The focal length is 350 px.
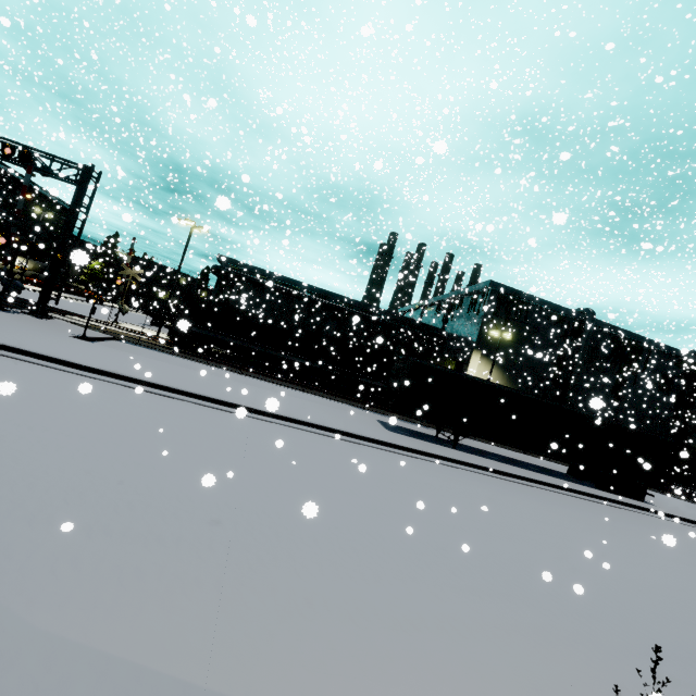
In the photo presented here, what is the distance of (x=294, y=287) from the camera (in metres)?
45.1

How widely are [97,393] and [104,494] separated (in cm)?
588

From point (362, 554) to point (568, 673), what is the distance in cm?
285

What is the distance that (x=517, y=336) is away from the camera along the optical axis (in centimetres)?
3972

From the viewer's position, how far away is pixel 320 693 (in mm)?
3045

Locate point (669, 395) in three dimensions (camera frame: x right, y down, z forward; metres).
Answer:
(39.88, 5.87, 43.19)

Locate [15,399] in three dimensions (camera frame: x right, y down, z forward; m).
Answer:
(-7.16, 1.11, 7.50)

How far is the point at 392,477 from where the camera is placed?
1013 centimetres

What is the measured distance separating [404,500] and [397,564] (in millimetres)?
3109

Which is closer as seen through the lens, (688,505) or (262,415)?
(262,415)

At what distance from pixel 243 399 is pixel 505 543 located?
9825mm

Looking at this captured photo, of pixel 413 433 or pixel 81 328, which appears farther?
pixel 81 328

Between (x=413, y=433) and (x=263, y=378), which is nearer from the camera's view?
(x=413, y=433)

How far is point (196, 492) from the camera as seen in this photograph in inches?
231

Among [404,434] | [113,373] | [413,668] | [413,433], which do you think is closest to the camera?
[413,668]

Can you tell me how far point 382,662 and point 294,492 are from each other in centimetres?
383

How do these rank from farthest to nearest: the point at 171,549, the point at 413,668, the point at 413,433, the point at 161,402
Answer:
1. the point at 413,433
2. the point at 161,402
3. the point at 171,549
4. the point at 413,668

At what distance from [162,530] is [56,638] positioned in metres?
1.80

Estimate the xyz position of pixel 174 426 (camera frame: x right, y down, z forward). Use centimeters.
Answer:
(-440, 200, 883)

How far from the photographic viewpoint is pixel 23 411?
7.02 metres

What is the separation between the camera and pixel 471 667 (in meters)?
3.86

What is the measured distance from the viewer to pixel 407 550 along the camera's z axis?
607cm

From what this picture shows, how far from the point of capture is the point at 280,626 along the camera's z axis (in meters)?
3.62
